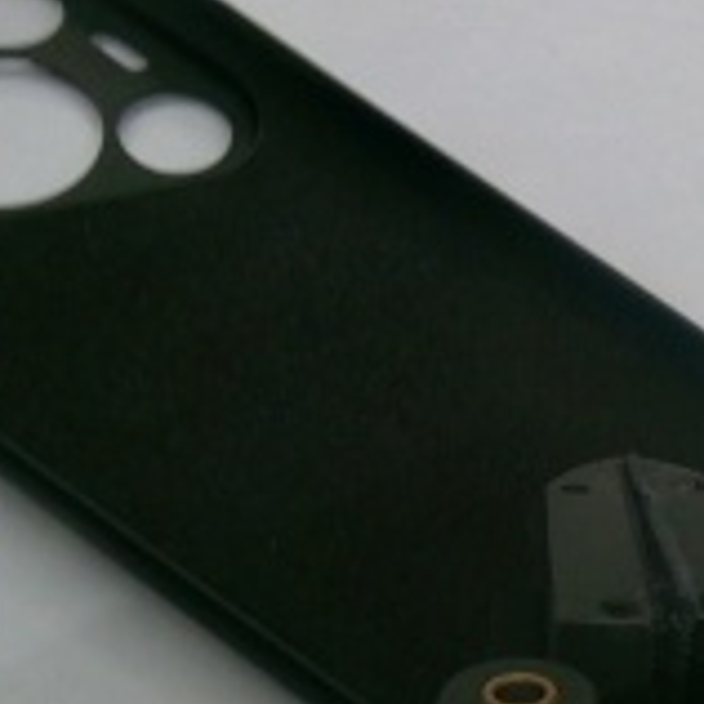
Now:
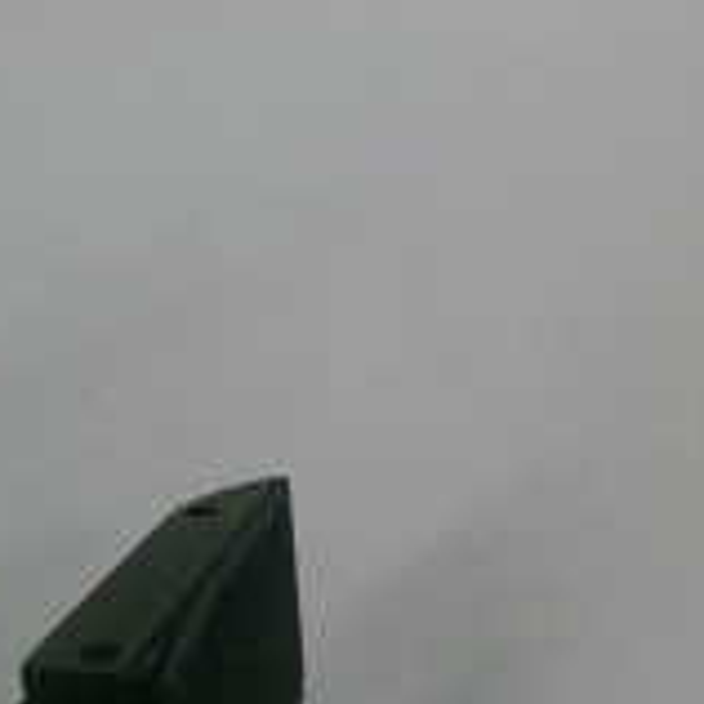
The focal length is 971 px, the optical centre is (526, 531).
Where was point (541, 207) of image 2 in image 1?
out of view
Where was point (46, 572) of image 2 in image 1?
hidden
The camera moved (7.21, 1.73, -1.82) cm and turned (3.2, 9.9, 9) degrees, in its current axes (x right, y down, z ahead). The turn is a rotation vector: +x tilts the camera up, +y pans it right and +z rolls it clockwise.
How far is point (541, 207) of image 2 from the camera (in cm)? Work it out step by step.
Match in image 1: out of view, so can't triangulate
Depth by eye ≈ 22.7 cm
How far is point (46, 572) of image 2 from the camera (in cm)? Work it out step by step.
Match in image 1: hidden, so can't triangulate
Depth by eye ≈ 15.4 cm
